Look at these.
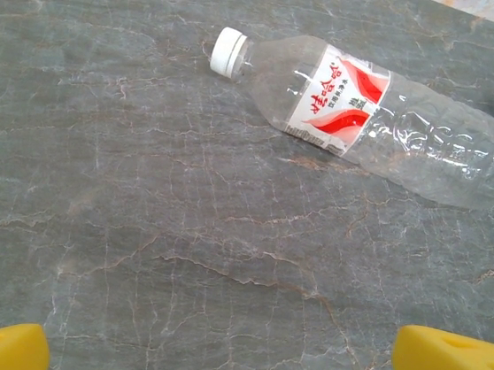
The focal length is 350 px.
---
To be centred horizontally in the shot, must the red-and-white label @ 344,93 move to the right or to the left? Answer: Left.
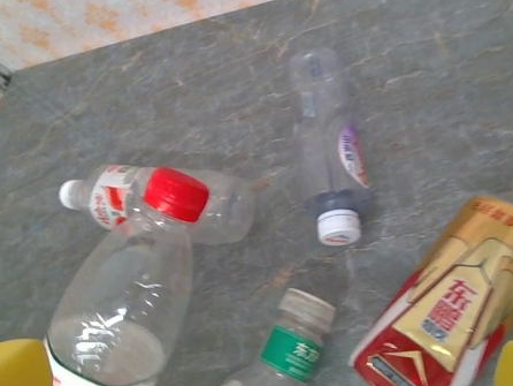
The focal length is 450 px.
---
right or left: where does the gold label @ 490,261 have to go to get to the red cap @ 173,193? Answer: Left.
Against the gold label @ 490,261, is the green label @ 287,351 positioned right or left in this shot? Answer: Left.
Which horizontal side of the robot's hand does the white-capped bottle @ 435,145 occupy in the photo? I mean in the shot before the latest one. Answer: Right.
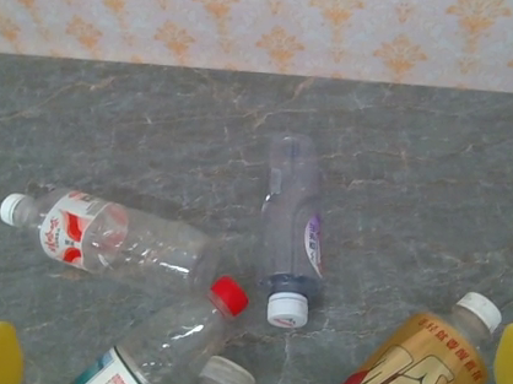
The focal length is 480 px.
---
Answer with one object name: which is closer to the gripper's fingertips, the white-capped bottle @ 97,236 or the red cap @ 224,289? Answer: The red cap.
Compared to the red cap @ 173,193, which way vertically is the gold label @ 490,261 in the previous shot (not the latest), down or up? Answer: Down.
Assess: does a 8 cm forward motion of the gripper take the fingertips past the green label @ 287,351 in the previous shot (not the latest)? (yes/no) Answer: No.
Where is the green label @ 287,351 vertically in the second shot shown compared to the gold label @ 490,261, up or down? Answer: Down.
